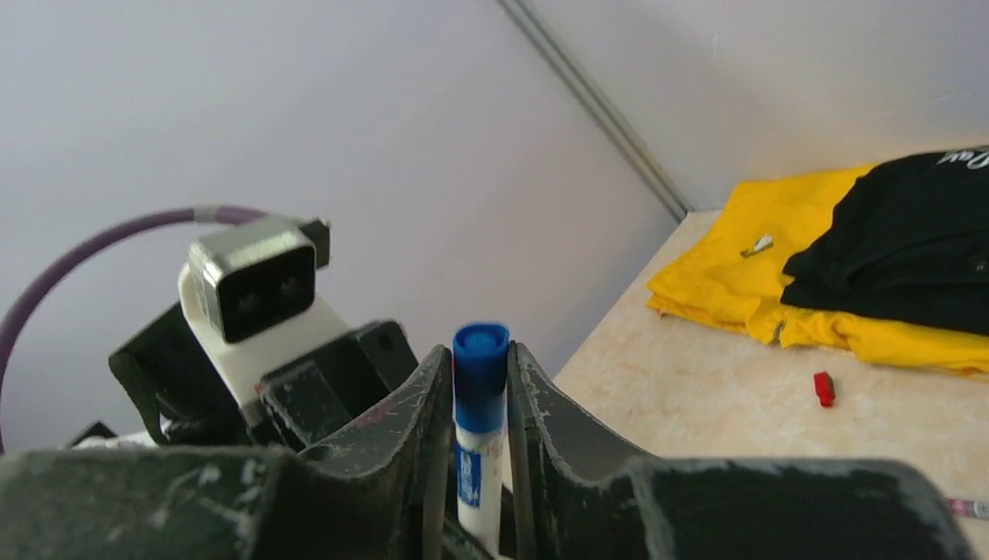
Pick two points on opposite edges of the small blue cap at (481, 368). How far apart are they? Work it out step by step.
Actual size ~ 3.2 cm
Endpoints: (481, 323), (481, 433)
Size in the image = 433 - 323 = 110 px
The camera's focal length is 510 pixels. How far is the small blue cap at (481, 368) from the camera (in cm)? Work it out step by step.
Depth = focal length * actual size / size in the image = 510 * 3.2 / 110 = 14.8 cm
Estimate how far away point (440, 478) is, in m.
0.105
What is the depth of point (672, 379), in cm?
62.9
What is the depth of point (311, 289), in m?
0.222
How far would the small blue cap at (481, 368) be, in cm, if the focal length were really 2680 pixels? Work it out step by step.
Depth = focal length * actual size / size in the image = 2680 * 3.2 / 110 = 78.0 cm
